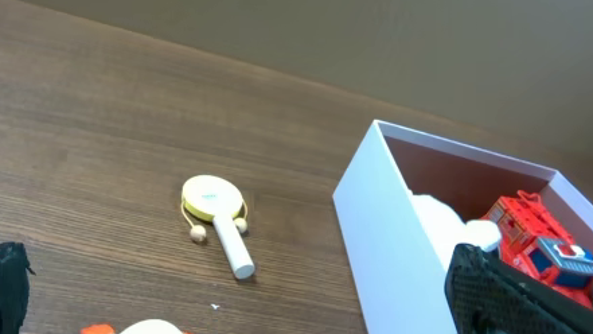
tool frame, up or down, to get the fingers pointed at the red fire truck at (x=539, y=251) Down.
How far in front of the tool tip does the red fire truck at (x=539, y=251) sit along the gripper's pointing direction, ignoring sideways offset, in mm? Approximately 183 millimeters.
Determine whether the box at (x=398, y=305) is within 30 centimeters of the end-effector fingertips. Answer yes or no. Yes.
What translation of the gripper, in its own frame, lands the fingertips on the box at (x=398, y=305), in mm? 98 millimeters right / 156 millimeters down / 119 millimeters forward.
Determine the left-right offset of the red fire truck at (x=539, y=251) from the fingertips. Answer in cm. 23.2 centimeters right.
